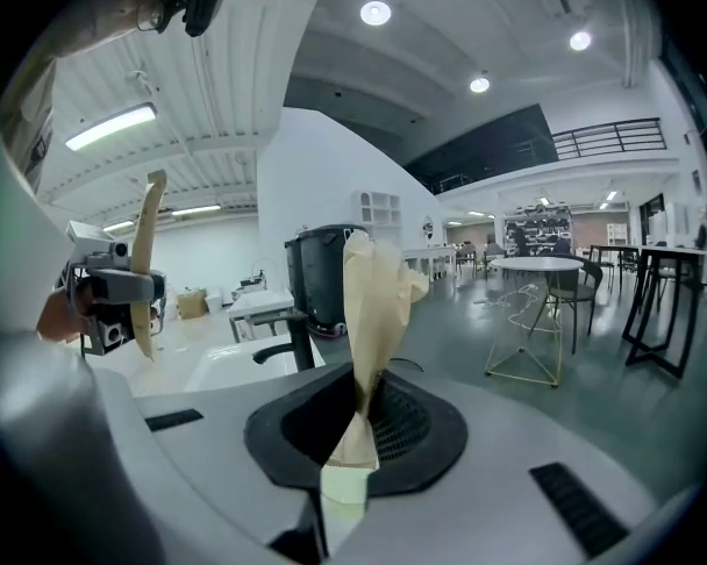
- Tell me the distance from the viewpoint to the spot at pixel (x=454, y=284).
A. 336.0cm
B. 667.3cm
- A
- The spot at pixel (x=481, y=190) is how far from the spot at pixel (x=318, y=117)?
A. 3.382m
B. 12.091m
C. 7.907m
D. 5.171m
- D
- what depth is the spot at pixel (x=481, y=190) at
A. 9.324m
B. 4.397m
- B
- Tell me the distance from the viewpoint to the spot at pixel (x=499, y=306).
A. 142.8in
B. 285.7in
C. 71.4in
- C
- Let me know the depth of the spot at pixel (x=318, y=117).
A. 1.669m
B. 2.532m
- B
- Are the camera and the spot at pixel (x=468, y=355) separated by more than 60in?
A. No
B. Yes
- A
